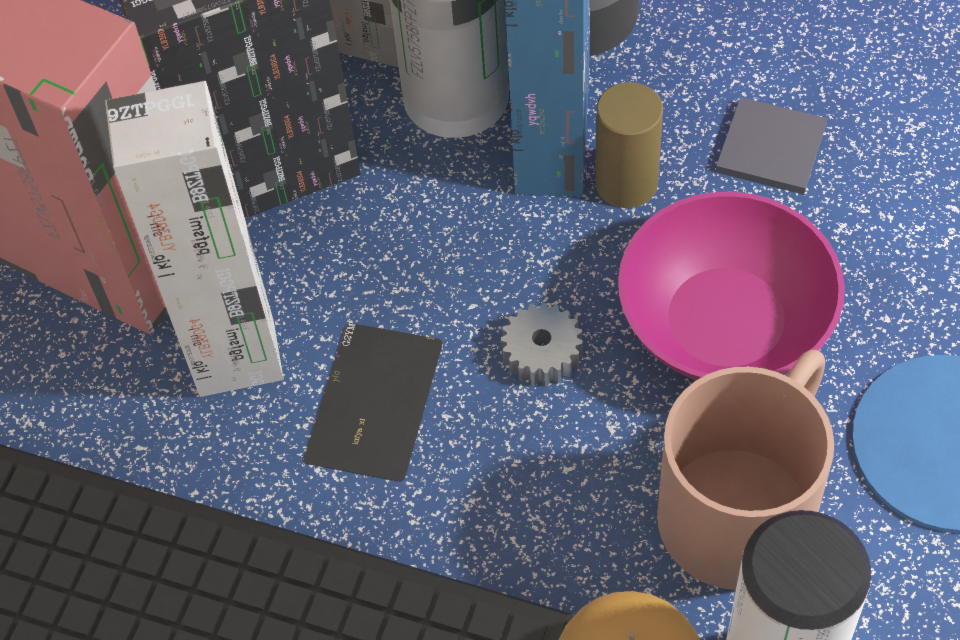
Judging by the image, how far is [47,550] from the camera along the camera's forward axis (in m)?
0.886

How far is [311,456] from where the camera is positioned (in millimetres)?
924

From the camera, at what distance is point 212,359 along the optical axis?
0.916m

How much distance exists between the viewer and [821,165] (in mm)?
1004

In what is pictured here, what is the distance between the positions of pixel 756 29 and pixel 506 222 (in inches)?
7.84

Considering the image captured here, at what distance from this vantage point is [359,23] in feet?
3.381

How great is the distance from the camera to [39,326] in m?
0.973

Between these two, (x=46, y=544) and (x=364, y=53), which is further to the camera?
(x=364, y=53)

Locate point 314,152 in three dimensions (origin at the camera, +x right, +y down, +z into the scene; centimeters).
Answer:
(-9.1, -9.2, 98.1)

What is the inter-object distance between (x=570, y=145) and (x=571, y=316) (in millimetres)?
92

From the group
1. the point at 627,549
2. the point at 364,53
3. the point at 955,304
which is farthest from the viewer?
the point at 364,53

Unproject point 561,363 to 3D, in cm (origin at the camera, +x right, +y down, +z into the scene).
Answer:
(4.2, 2.3, 93.0)

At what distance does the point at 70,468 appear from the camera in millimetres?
912

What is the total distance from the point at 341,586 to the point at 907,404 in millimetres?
303

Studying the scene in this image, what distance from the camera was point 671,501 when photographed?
84.1 centimetres

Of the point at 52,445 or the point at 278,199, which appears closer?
the point at 52,445

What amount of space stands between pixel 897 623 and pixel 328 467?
0.962 feet
